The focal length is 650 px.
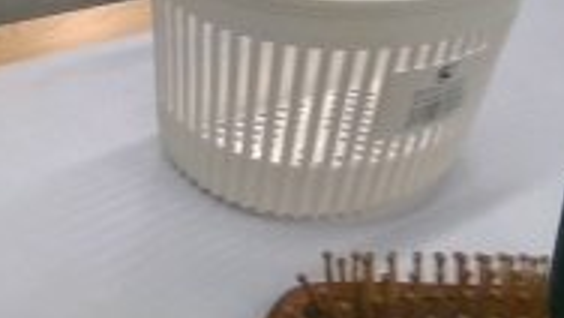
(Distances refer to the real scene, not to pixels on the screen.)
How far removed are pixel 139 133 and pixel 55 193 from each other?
59mm

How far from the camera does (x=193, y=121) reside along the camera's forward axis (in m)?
0.264

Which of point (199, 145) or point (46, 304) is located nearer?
point (46, 304)

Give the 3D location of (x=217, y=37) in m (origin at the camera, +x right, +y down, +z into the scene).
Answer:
(-0.024, -0.044, 0.234)

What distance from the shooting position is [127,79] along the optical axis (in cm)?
35.7

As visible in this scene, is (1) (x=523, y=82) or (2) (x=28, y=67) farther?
(1) (x=523, y=82)

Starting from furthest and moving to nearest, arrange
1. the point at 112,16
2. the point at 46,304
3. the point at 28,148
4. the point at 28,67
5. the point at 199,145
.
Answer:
the point at 112,16, the point at 28,67, the point at 28,148, the point at 199,145, the point at 46,304

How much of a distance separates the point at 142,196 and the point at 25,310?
2.99 inches

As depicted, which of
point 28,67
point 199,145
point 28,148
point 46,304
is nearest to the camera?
point 46,304

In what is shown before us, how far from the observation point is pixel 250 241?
0.868 feet

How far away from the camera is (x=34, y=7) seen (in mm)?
1802

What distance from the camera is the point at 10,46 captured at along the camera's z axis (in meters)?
0.415

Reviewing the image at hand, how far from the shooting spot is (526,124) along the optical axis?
14.41 inches

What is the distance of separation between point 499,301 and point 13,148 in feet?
0.709

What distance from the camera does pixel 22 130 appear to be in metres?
0.307

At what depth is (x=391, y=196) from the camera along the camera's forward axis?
28.6cm

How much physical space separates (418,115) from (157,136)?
0.414 feet

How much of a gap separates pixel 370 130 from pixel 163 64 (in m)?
0.087

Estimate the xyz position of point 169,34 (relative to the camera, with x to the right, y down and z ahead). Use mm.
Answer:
(-45, -49, 251)

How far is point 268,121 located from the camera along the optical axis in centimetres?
24.8

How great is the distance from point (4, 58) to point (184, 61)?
0.680ft

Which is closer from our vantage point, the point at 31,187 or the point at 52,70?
the point at 31,187

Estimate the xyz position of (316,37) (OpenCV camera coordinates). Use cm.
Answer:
(1.1, -4.1, 22.4)
